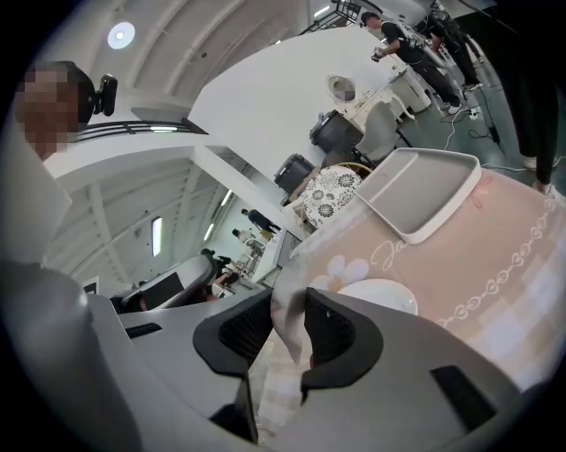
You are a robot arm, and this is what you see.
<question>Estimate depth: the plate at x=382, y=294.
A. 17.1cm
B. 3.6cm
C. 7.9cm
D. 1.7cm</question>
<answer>A.</answer>
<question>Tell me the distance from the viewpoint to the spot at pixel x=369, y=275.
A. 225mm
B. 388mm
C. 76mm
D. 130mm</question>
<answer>A.</answer>
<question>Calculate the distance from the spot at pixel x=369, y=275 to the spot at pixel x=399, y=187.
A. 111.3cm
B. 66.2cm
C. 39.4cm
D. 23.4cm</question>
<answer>D.</answer>
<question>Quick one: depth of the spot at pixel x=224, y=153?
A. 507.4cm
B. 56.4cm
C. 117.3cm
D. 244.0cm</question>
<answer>D.</answer>
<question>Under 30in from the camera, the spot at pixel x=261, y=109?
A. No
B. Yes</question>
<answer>A.</answer>
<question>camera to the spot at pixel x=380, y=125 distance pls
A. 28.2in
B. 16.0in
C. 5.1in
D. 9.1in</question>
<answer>A.</answer>
